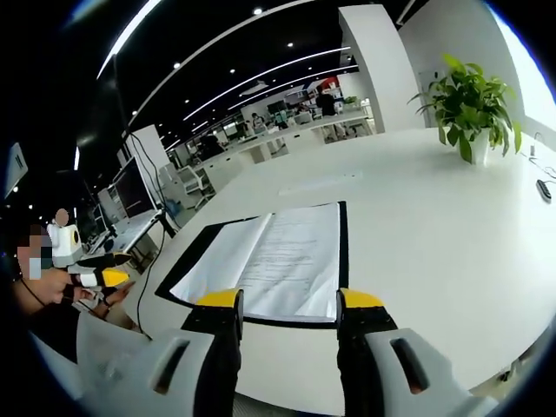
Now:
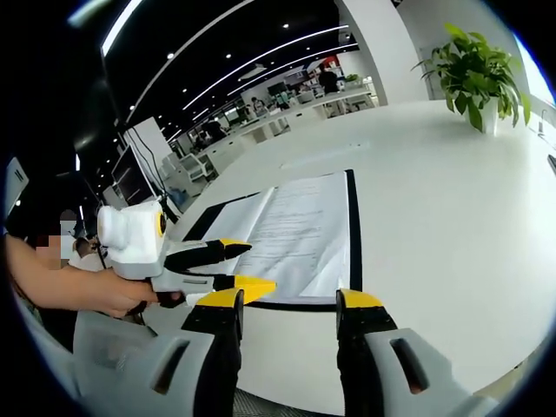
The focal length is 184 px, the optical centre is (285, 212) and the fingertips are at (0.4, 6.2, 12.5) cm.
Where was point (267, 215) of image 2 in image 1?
[265, 240]
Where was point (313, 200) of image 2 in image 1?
[308, 229]
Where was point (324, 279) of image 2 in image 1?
[316, 301]
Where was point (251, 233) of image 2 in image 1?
[250, 256]
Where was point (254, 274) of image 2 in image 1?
[253, 294]
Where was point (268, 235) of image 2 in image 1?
[266, 260]
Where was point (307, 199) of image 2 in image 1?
[302, 228]
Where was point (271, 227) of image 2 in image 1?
[269, 252]
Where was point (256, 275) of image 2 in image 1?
[256, 296]
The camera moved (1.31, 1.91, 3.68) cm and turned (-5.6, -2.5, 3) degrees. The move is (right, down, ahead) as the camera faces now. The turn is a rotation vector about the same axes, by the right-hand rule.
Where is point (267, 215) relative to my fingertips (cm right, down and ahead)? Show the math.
Match in image 1: (265, 240)
Lens distortion: small
With the camera's turn undone = (265, 240) rotated by (5.6, 2.5, -3) degrees = (274, 223)
Parallax in y = 223 - 215 = 8 px, too small to triangulate
Estimated depth ≈ 37.9 cm
Right of the camera = (x - centre x) * depth / focal length = (267 - 285) * 37.9 / 184 = -3.7 cm
Down from the camera = (y - centre y) * depth / focal length = (215 - 212) * 37.9 / 184 = 0.6 cm
From the fingertips = (right, down, depth) - fingertips = (-3.7, 0.6, 37.9) - (0.4, 6.2, 12.5) = (-4.1, -5.6, 25.4) cm
Would closing now pinch that exact spot? no
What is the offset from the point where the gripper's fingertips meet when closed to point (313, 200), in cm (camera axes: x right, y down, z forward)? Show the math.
Match in image 1: (308, 229)
Lens distortion: small
With the camera's turn undone = (308, 229) rotated by (5.6, 2.5, -3) degrees = (316, 210)
Parallax in y = 210 - 200 = 10 px
Pixels from centre = 210 - 212 = -2 px
Depth = (focal length * move down - pixels from centre * move ahead) / parallax = (184 * 1.91 - (-2) * 3.68) / 10 = (351.44 - (-7.36)) / 10 = 358.8 / 10 = 35.9 cm
Right of the camera = (x - centre x) * depth / focal length = (313 - 285) * 35.9 / 184 = 5.5 cm
Down from the camera = (y - centre y) * depth / focal length = (200 - 212) * 35.9 / 184 = -2.3 cm
From the fingertips = (right, down, depth) - fingertips = (5.5, -2.3, 35.9) - (0.4, 6.2, 12.5) = (5.1, -8.5, 23.4) cm
Would closing now pinch that exact spot? no
